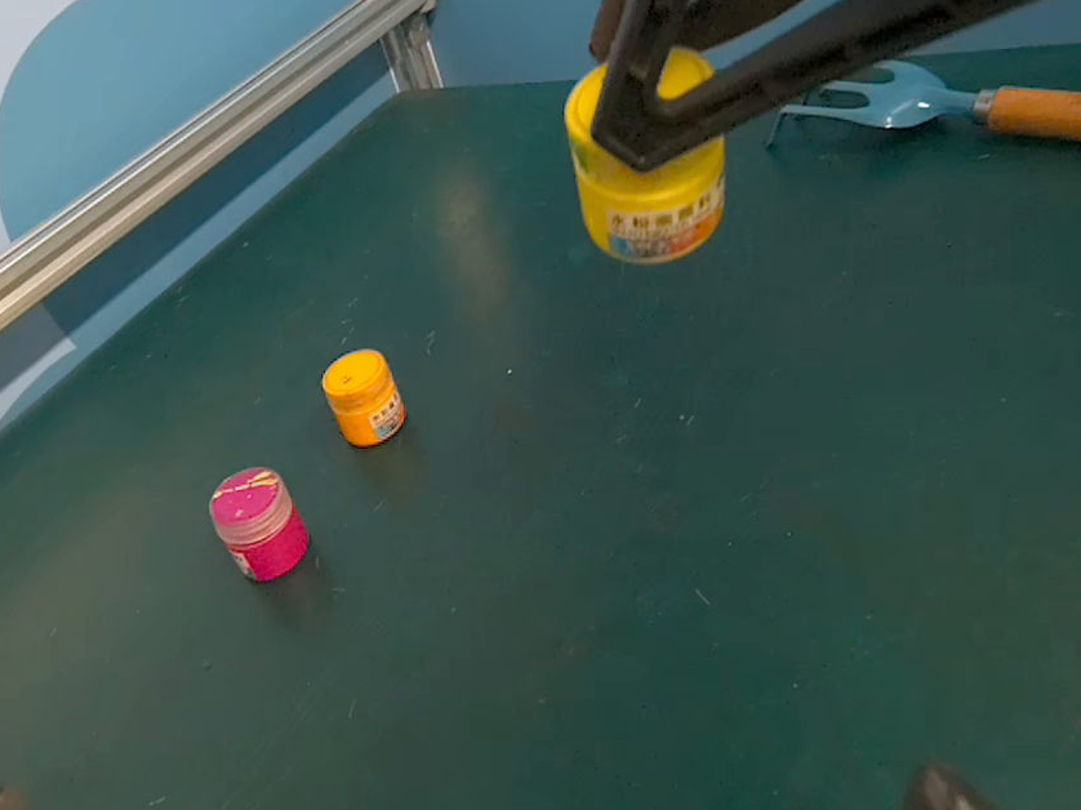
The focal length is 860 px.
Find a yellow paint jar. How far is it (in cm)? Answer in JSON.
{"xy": [646, 210], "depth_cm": 19.1}
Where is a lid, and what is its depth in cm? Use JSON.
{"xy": [355, 377], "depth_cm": 40.8}
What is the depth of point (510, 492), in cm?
36.9
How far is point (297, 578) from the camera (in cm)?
36.6
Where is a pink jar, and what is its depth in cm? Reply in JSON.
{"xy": [259, 528], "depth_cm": 35.3}
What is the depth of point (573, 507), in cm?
35.2
